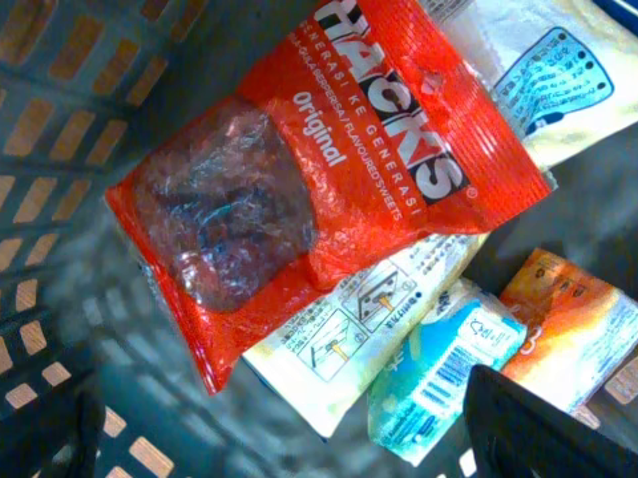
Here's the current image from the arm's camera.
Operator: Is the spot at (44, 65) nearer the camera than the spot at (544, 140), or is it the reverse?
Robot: the spot at (44, 65)
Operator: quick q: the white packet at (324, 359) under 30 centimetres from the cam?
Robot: Yes
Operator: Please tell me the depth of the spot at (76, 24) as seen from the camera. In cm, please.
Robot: I'd estimate 14.6 centimetres.
